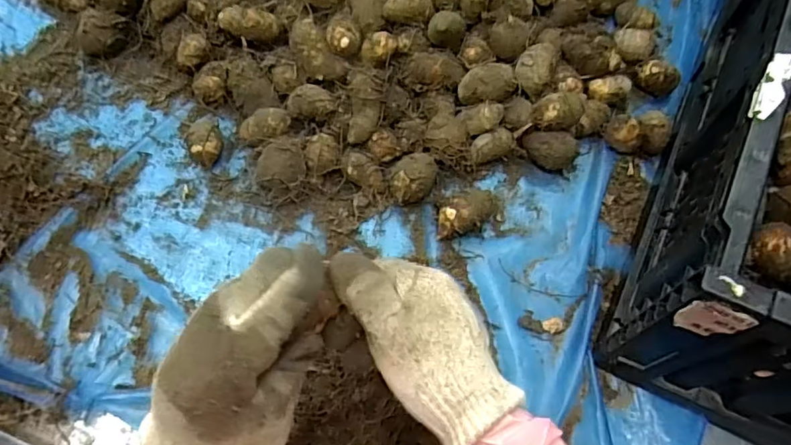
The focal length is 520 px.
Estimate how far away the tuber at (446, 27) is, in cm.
50.8
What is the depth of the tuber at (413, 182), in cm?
49.8
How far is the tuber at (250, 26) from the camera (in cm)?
50.7
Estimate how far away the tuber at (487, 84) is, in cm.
50.2
